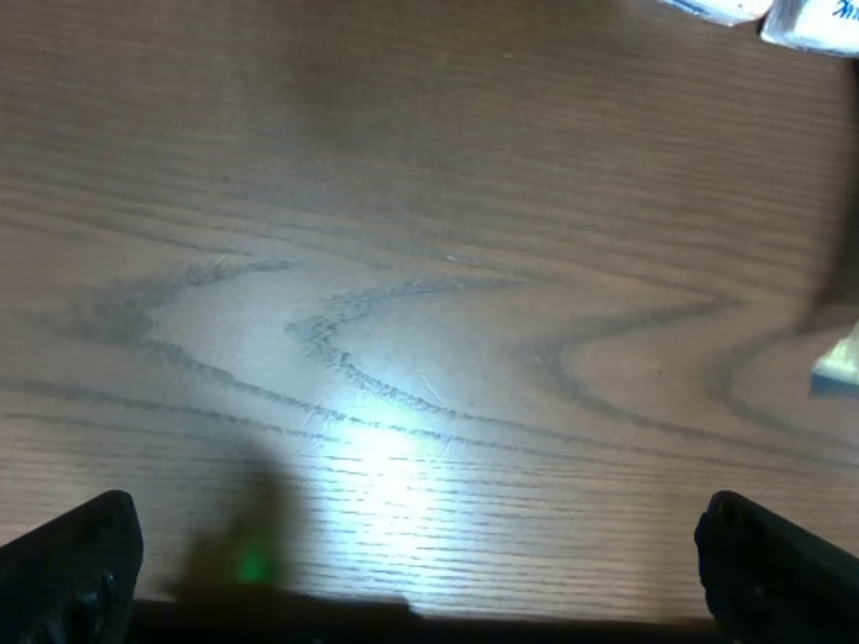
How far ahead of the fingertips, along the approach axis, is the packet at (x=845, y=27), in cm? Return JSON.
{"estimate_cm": 19.5}
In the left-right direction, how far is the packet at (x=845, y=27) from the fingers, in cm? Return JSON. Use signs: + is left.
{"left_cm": -17.8}
